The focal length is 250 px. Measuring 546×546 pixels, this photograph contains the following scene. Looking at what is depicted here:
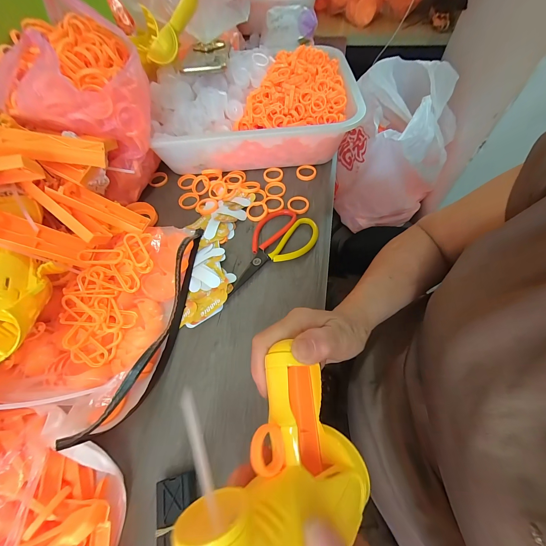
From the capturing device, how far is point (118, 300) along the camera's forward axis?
29.6cm

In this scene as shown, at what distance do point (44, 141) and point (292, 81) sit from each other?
36.1cm

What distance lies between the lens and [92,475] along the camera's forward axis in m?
0.232

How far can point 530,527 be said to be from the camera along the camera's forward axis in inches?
5.07

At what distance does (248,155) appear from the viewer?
41.9 cm

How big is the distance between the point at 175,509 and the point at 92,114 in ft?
1.458

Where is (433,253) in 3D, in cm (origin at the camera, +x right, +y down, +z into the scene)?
(18.2, -2.2, 28.0)

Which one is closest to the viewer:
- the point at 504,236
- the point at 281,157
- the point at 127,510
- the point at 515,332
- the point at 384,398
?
the point at 515,332

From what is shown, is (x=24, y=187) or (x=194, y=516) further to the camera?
(x=24, y=187)

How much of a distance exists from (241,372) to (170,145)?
0.340 meters

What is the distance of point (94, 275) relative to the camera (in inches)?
12.10

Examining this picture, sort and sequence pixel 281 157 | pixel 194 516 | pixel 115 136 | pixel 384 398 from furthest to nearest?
pixel 281 157 > pixel 115 136 > pixel 384 398 > pixel 194 516

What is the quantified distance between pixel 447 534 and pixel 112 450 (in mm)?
314

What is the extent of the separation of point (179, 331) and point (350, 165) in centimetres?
51.5

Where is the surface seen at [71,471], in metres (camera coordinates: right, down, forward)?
(-0.185, 0.182, 0.228)

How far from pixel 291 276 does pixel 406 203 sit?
43.8 centimetres

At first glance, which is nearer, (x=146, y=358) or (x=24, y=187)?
(x=146, y=358)

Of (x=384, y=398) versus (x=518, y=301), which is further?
(x=384, y=398)

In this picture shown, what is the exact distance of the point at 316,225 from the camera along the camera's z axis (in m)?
0.375

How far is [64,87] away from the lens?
0.278 m

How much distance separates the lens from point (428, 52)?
703mm

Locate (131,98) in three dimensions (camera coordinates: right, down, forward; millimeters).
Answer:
(-187, -231, 327)

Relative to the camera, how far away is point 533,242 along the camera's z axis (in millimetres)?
169
